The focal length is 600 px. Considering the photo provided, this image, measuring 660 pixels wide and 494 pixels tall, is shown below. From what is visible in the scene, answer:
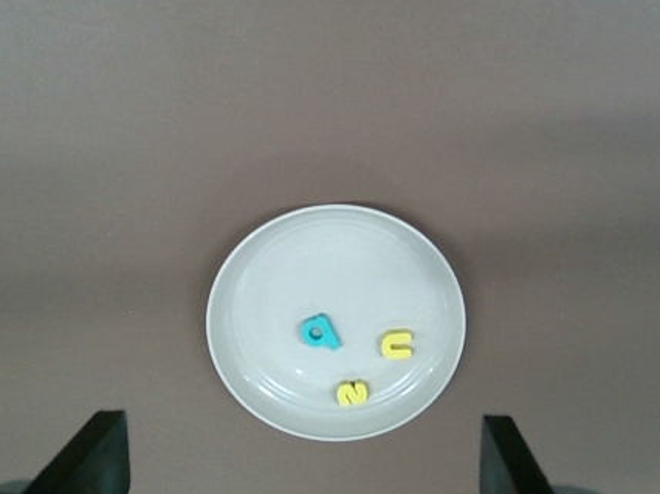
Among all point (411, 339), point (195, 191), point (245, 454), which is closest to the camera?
point (195, 191)

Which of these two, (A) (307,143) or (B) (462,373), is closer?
(A) (307,143)

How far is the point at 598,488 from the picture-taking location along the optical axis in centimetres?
53.3

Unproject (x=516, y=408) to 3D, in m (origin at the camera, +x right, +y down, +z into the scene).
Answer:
(0.158, 0.136, 0.509)

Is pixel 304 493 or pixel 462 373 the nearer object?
pixel 462 373

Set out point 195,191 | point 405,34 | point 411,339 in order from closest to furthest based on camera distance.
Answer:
point 405,34 < point 195,191 < point 411,339

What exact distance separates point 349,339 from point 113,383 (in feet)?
0.652

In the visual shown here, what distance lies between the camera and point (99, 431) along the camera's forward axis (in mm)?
140

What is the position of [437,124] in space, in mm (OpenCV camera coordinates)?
(79, -90, 434)

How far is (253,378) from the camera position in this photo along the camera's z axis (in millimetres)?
492

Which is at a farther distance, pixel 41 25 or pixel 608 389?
pixel 608 389

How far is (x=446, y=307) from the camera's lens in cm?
46.8

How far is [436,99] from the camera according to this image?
1.406 ft

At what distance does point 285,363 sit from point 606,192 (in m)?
0.285

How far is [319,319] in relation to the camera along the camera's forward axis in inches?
18.86

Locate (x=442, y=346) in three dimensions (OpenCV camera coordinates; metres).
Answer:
(0.089, 0.078, 0.479)

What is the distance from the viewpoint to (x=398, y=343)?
48.4 centimetres

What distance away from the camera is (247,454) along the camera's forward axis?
52.7cm

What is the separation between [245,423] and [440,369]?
17.1 cm

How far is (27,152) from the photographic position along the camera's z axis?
44.7 centimetres

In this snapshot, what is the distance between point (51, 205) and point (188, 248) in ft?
0.352

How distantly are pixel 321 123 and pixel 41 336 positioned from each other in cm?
28.6

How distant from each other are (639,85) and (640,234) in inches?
4.53
